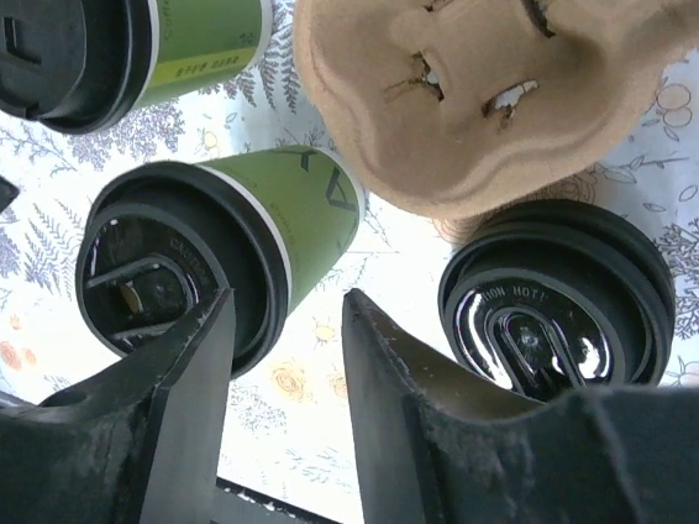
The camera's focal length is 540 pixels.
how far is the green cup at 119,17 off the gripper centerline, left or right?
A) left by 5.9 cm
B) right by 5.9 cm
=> A
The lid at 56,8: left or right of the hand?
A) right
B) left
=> B
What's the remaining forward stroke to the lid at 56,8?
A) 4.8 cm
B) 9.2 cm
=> B
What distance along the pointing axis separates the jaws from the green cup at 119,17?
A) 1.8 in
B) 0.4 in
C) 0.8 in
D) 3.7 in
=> D
